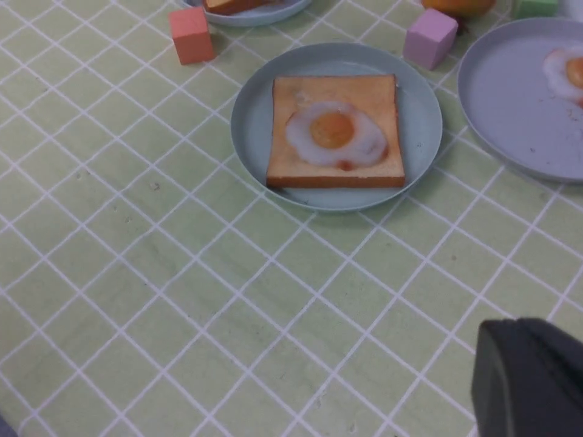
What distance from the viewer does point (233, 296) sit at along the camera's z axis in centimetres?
42.9

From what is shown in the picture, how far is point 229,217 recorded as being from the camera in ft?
1.526

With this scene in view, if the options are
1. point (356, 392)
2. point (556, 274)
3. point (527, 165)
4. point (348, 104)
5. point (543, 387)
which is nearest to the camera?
point (543, 387)

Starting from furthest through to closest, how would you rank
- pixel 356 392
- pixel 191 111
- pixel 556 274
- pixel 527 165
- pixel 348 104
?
pixel 191 111, pixel 348 104, pixel 527 165, pixel 556 274, pixel 356 392

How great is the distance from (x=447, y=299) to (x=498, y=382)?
0.343 metres

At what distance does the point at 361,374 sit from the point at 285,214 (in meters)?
0.146

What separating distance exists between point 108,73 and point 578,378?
546 mm

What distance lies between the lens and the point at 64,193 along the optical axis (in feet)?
1.586

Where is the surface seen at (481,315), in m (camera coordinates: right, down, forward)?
(0.143, 0.074, 0.414)

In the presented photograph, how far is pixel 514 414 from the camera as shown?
0.083 meters

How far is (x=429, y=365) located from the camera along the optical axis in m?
0.397

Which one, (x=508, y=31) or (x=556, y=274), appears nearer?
(x=556, y=274)

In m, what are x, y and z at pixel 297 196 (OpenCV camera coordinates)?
(0.005, -0.019, 0.469)

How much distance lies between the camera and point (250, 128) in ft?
1.667

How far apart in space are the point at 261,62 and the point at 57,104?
20.0cm

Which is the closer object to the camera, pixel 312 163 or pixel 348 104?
pixel 312 163

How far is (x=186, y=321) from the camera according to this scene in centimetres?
42.0

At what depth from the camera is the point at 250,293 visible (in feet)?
1.411

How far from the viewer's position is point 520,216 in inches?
17.91

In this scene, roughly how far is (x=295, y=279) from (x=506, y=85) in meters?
0.278

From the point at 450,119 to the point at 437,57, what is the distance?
0.067m

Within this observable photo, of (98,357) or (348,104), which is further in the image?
(348,104)

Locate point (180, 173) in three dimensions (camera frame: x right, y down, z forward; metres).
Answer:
(-0.098, -0.040, 0.490)
